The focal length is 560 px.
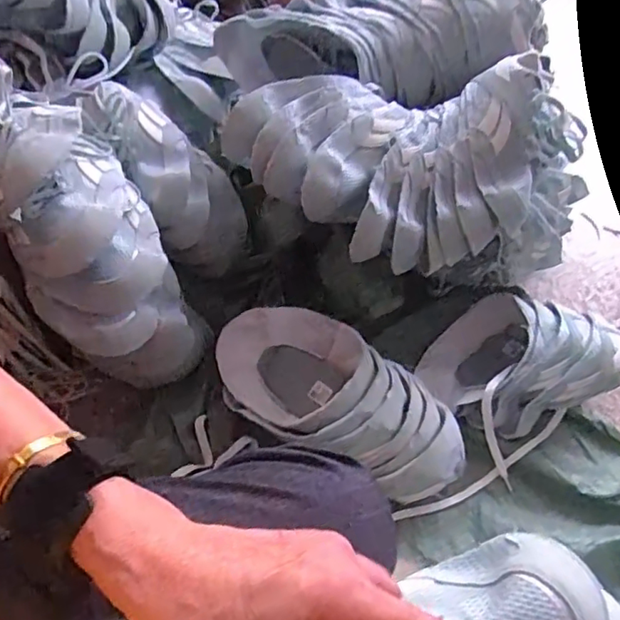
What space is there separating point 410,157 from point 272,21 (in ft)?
0.946

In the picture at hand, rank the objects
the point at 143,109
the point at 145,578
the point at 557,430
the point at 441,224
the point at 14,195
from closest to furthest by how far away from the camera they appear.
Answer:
the point at 145,578 < the point at 14,195 < the point at 441,224 < the point at 143,109 < the point at 557,430

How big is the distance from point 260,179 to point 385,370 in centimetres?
28.2

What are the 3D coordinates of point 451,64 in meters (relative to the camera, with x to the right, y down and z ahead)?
(0.190, -0.330, 0.755)

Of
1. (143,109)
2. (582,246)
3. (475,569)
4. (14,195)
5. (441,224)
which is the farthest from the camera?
(582,246)

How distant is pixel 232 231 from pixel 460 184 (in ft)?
1.130

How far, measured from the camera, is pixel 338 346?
30.82 inches

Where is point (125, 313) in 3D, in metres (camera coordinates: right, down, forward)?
(-0.213, 0.005, 0.649)

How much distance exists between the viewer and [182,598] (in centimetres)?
22.4

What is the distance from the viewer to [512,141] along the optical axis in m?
0.675

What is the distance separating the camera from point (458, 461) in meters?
0.733

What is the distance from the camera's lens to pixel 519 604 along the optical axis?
0.315m

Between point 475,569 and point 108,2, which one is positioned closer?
point 475,569

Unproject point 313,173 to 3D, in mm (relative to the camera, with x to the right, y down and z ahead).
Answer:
(4, -156, 641)

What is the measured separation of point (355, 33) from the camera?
76.7 centimetres

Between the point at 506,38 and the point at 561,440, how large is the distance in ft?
1.867

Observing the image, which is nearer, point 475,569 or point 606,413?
point 475,569

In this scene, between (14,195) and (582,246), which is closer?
(14,195)

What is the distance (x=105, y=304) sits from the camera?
24.77 inches

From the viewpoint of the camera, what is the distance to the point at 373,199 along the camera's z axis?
64.5 cm

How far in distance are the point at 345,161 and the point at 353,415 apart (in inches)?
11.93

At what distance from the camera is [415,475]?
27.96 inches
